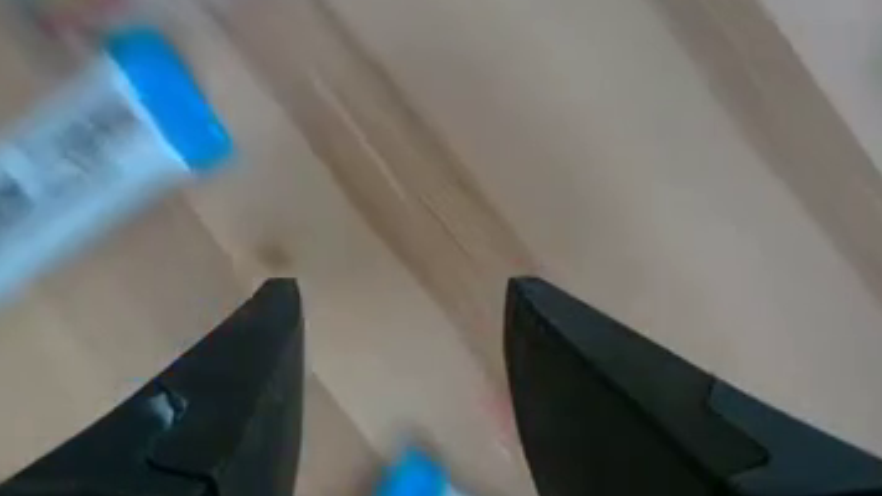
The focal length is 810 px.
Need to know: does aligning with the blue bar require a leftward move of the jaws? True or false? true
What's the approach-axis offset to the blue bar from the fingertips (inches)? 3.1 in
